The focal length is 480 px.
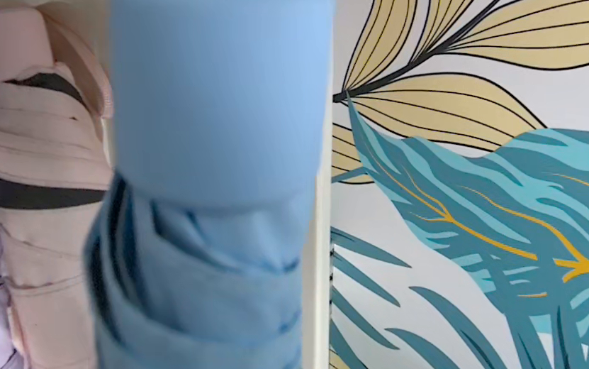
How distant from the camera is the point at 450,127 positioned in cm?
51.2

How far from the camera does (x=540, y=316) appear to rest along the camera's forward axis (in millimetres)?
522

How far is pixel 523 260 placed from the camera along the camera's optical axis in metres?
0.515

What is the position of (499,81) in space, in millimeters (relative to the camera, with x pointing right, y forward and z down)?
(188, 481, -95)

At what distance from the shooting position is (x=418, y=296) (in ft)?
1.891

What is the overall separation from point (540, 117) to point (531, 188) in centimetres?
6.3

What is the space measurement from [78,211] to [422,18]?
42.2 cm

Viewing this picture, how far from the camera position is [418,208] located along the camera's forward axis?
1.802 feet

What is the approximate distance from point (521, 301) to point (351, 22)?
1.009ft

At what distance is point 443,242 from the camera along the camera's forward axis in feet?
1.795

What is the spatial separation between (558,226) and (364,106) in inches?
7.95

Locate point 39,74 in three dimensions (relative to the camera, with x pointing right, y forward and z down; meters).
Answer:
(-0.094, 0.158, -0.037)

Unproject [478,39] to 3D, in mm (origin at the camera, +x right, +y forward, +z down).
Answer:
(172, 478, -133)

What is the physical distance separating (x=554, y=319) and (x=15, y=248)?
1.624 ft

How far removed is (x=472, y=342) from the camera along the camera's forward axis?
561 mm

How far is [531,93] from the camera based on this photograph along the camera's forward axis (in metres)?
0.470

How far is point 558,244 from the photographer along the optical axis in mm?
497

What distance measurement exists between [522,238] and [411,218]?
10.1cm
